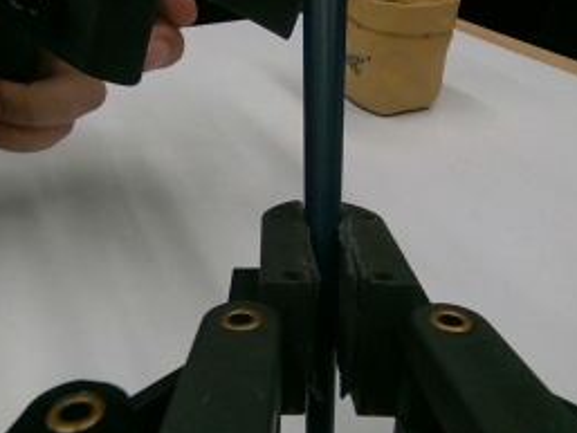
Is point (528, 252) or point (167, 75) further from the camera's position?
point (167, 75)

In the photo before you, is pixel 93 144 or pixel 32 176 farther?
pixel 93 144

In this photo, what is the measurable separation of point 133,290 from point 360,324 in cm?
15.4

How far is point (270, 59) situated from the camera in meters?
0.436

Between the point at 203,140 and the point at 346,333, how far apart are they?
251 millimetres

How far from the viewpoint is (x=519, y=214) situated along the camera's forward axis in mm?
261

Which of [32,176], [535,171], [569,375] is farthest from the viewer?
[535,171]

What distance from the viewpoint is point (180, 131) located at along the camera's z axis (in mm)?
323

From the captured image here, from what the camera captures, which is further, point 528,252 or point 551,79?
point 551,79

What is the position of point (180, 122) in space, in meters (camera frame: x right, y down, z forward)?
(-0.074, -0.064, 0.332)

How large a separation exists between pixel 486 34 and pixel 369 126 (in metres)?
0.342

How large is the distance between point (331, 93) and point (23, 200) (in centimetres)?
23.1

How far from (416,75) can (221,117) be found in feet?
0.449

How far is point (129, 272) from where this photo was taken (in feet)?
0.706

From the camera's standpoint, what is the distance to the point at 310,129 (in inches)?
3.11

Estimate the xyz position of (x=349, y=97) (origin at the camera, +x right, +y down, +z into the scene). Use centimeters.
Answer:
(4.4, -8.8, 36.3)

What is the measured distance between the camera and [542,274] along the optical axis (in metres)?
0.224

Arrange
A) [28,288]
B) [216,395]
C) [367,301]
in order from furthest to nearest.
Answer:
[28,288], [367,301], [216,395]

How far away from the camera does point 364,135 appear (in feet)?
1.070

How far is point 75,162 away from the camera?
0.943 feet

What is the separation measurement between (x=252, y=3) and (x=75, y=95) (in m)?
0.082

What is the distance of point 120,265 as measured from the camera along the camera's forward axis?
0.218 meters

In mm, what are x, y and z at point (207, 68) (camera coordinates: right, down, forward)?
(-69, -125, 413)
